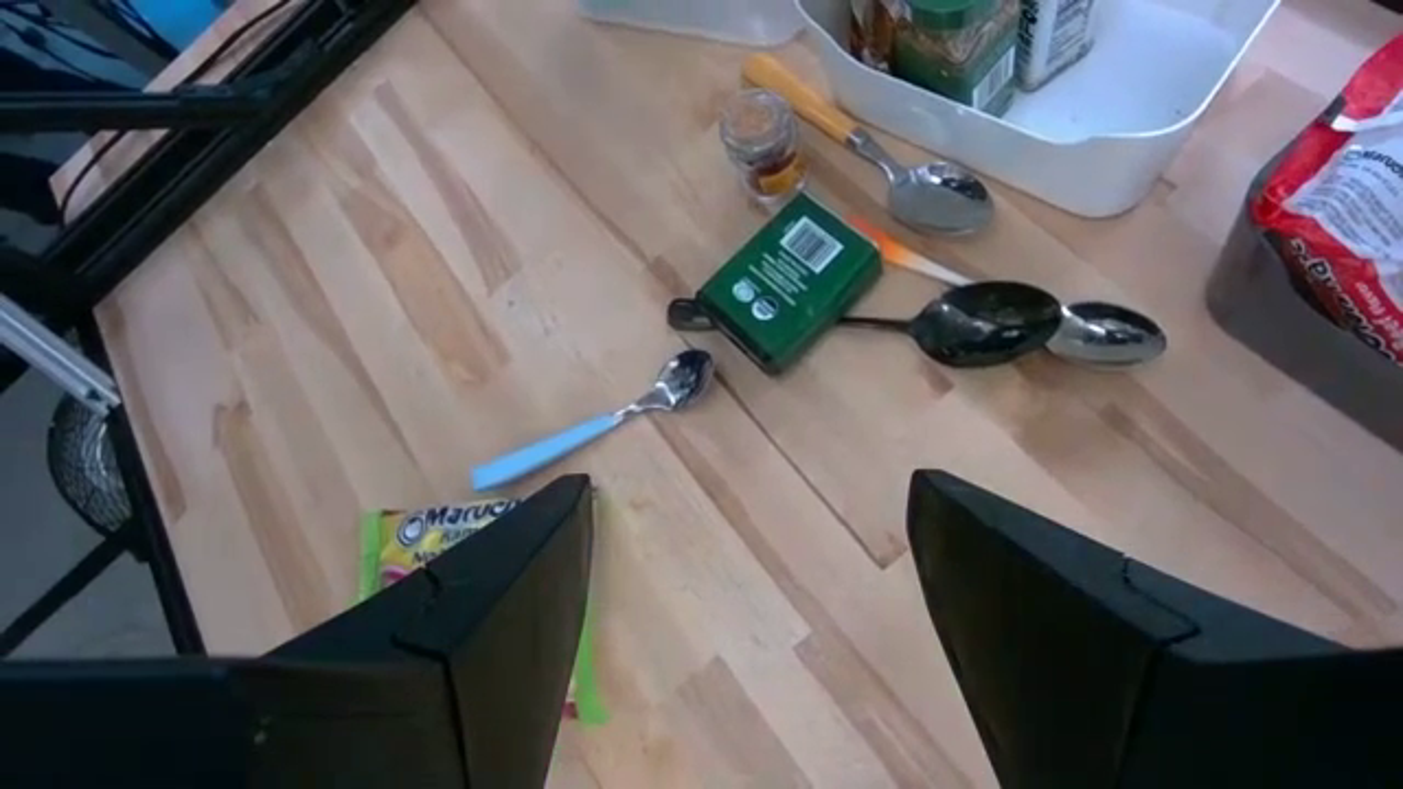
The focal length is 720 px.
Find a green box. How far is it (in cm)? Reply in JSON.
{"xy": [801, 272], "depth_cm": 36.2}
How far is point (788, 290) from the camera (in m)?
0.362
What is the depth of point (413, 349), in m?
0.470
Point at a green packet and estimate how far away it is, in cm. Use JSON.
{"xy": [406, 535], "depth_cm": 38.8}
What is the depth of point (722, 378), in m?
0.394
